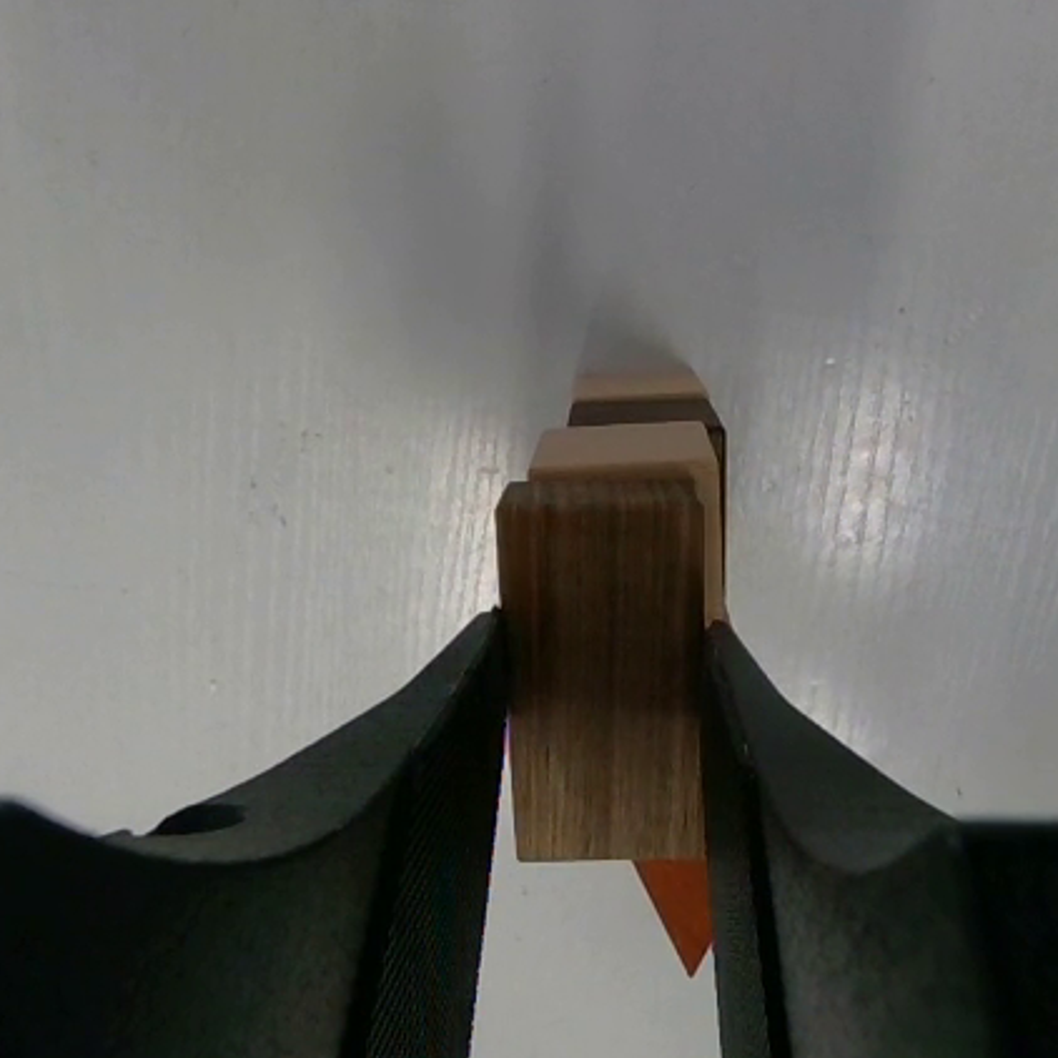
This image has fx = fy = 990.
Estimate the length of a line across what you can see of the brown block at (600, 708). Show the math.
Physical span ≈ 6.0 cm
Edge pixels: (600, 480), (600, 858)
Span in the image = 858 - 480 = 378 px
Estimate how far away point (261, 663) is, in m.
0.26
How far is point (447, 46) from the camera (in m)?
0.21
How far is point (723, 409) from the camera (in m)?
0.24
